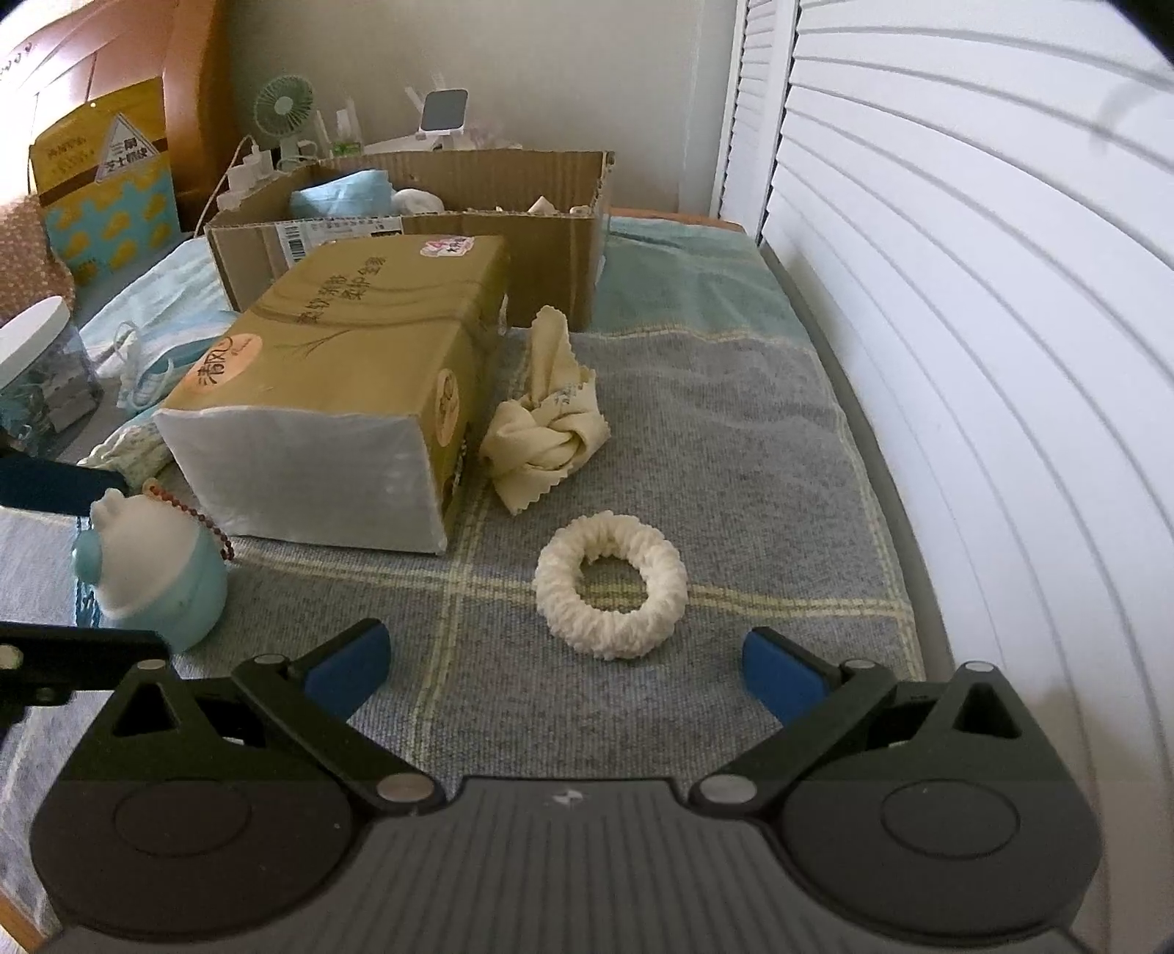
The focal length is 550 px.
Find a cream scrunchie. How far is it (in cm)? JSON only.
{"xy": [609, 634], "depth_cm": 14.4}
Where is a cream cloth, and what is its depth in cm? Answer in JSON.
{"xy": [544, 435], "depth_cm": 17.8}
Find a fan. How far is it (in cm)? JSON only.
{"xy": [283, 104], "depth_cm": 56.8}
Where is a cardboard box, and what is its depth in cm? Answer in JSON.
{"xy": [552, 249], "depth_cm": 23.2}
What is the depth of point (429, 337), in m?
0.155
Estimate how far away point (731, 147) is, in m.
0.703
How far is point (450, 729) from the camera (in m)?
0.135
